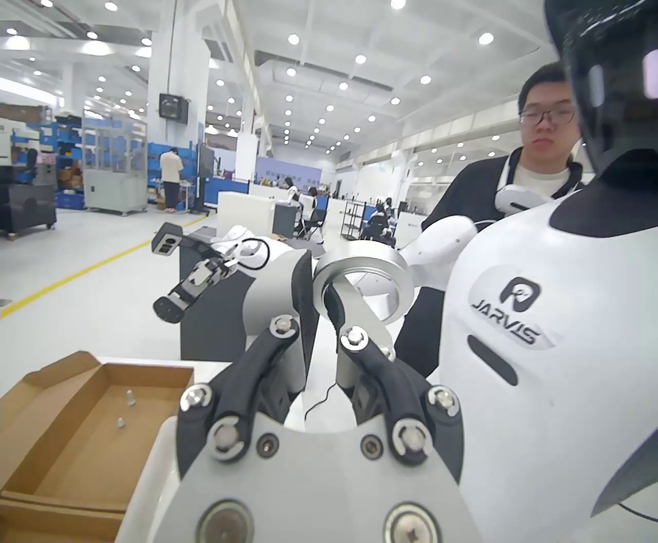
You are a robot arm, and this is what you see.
Query: From this vantage point, how far off is point x=340, y=41?
Result: 4.57 meters
Query: What's the camera's distance to point x=384, y=416?
Result: 0.07 meters
Query: Which object, point x=98, y=71 or point x=102, y=315, has more distance to the camera?
Result: point x=98, y=71
Query: Report the depth value at point x=449, y=91.
Result: 5.41 meters
Query: How far off is point x=466, y=115 from whoever took this picture?
Result: 6.01 meters
Query: What distance separates point x=273, y=104 from the camera?
Result: 6.76 meters
Query: How distant is point x=384, y=416 from point x=466, y=115?
Result: 8.11 meters
